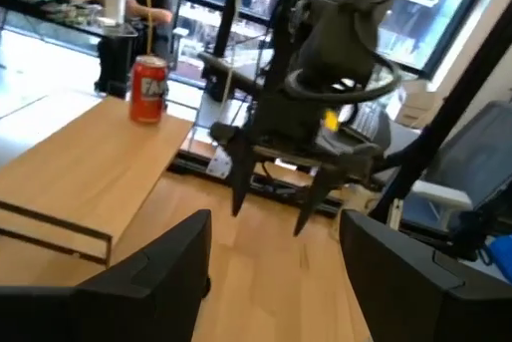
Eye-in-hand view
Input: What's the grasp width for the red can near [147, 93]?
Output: Approximately 5.9 cm.
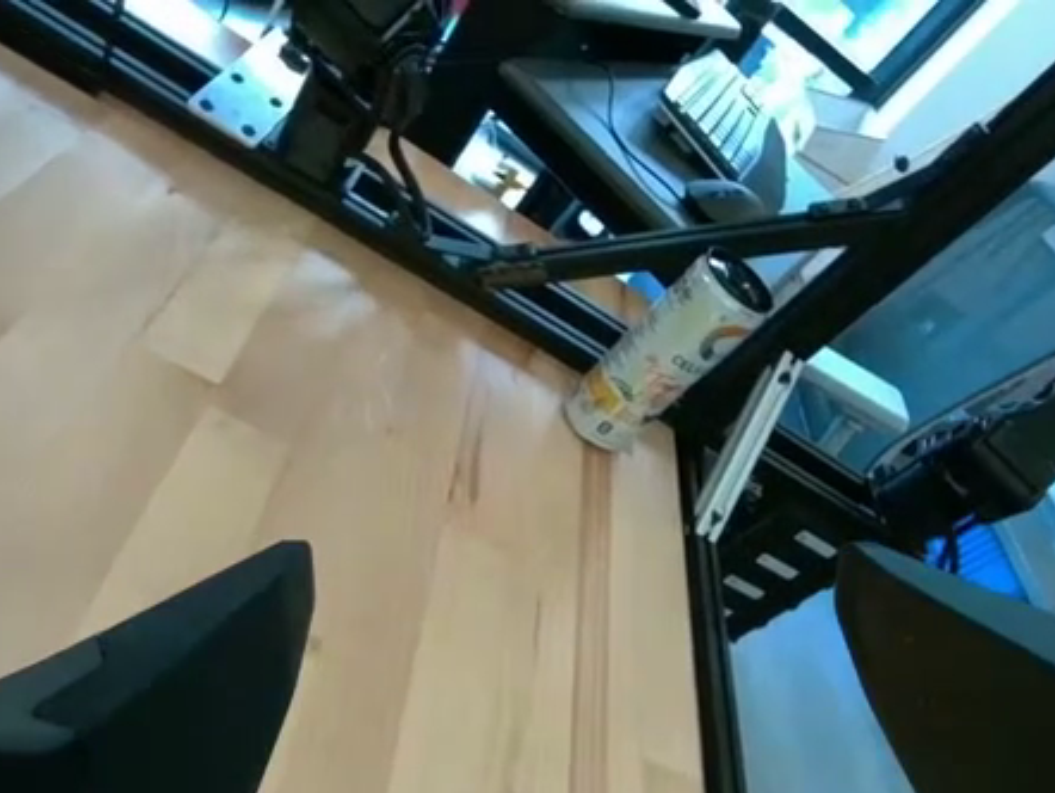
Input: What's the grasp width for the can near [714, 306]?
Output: Approximately 5.2 cm.
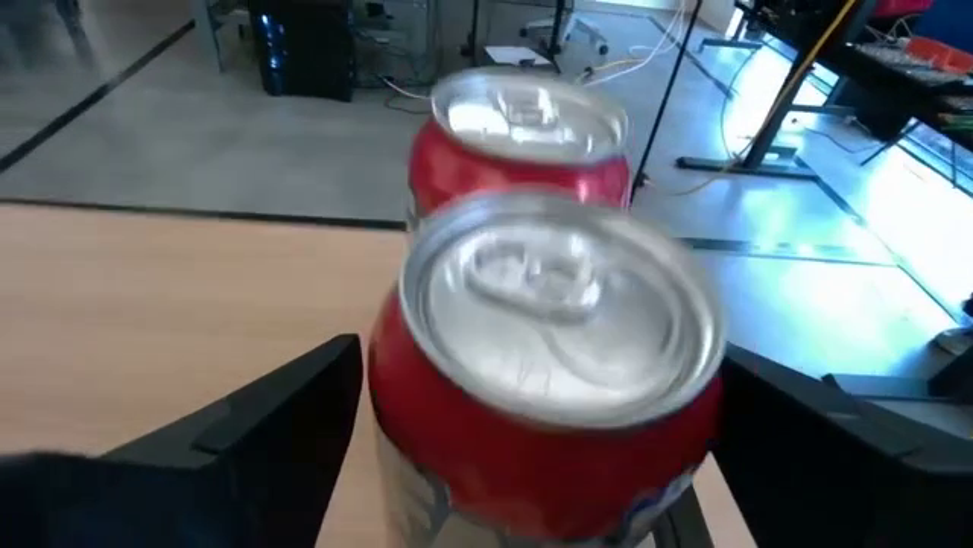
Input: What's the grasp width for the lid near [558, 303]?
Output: Approximately 5.4 cm.
